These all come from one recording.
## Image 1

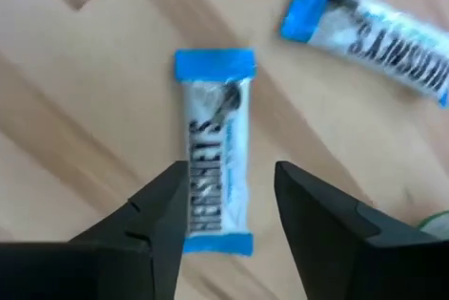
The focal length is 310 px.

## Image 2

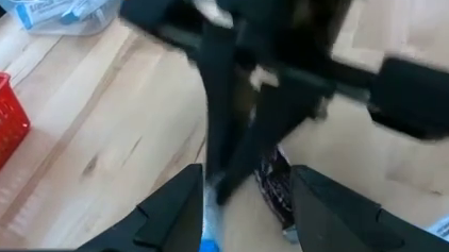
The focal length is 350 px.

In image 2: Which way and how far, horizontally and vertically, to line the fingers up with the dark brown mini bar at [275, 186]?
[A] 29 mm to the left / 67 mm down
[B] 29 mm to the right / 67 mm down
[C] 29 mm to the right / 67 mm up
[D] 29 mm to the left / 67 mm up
B
